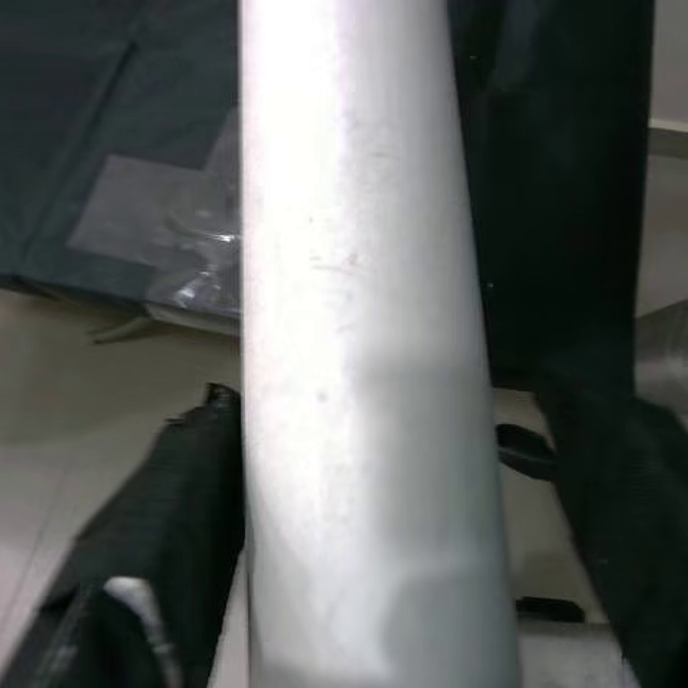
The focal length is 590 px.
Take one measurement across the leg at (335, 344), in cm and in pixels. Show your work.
True size: about 3.9 cm
Edges: (242, 347), (485, 341)
Size in the image = sqrt((485 - 242)^2 + (347 - 341)^2) = 243 px
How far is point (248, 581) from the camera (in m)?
0.083
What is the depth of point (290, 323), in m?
0.087
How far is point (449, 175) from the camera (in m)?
0.097
